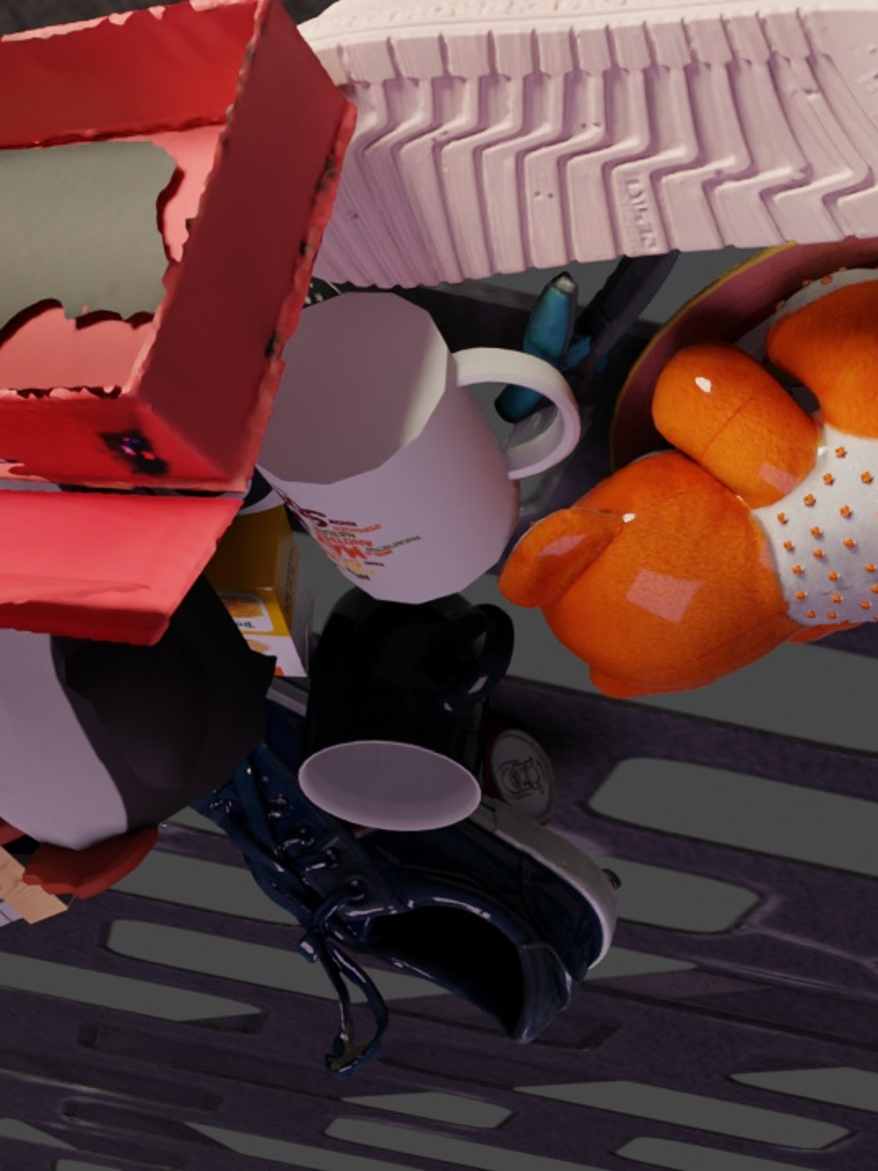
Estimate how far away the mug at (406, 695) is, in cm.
69.2
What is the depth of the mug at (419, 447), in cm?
52.0
